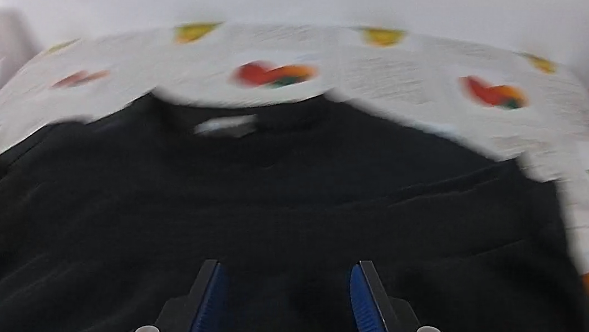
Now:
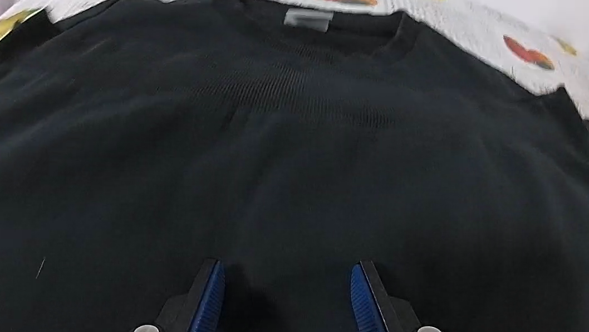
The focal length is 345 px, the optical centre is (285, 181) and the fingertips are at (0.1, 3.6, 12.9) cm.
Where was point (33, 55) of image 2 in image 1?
out of view
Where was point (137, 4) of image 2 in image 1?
[66, 134]
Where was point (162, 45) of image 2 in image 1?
[85, 187]
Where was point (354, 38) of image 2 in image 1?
[274, 138]
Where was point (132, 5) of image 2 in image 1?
[61, 135]
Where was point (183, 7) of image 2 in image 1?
[105, 133]
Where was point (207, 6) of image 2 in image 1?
[128, 129]
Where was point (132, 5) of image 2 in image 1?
[62, 135]
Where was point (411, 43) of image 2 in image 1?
[334, 134]
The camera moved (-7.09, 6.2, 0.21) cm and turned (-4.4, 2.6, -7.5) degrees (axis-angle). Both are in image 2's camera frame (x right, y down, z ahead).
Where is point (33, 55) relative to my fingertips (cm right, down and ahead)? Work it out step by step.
Match in image 1: out of view, so can't triangulate
Depth by eye ≈ 20.7 cm
Right of the camera ≈ -20.1 cm
Down from the camera ≈ -10.0 cm
From the fingertips = (right, down, depth) - fingertips = (-20.1, -10.0, 20.7) - (0.1, 3.6, 12.9) = (-20.2, -13.6, 7.8) cm
Would the fingertips close on that exact spot? no
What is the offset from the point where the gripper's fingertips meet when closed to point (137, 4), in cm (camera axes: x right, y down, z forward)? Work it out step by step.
Match in image 1: (66, 134)
Lens distortion: too large to triangulate
Depth by eye ≈ 25.2 cm
Right of the camera ≈ -12.9 cm
Down from the camera ≈ -15.4 cm
From the fingertips = (right, down, depth) - fingertips = (-12.9, -15.4, 25.2) - (0.1, 3.6, 12.9) = (-13.0, -19.0, 12.3) cm
Would the fingertips close on that exact spot? no
